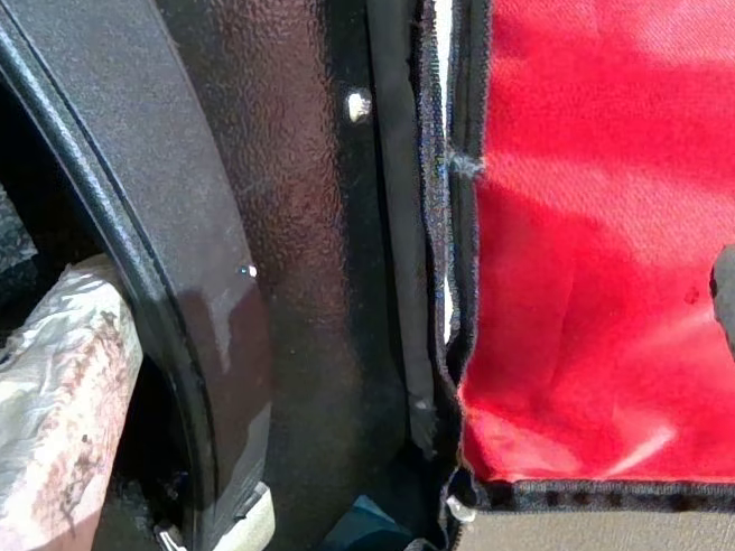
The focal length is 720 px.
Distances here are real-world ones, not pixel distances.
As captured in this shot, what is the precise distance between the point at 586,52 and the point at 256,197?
0.100 meters

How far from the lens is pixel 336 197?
0.625ft

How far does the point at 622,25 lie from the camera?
192 millimetres

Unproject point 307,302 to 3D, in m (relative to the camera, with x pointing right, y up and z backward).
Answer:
(-0.016, -0.008, -0.196)

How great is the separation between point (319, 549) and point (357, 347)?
81 millimetres

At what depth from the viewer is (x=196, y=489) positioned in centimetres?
14.7

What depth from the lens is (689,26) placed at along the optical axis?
7.48 inches

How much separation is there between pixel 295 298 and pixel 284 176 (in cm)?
3.6

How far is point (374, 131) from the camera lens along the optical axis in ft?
0.628

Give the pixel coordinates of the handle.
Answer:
(152, 240)

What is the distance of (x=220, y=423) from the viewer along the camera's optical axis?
0.454ft

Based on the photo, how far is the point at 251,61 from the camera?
0.503 feet

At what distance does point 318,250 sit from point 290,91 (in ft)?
0.146

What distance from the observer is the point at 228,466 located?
0.485ft

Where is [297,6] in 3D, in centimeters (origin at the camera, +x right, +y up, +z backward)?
(-1.5, 5.7, -15.7)
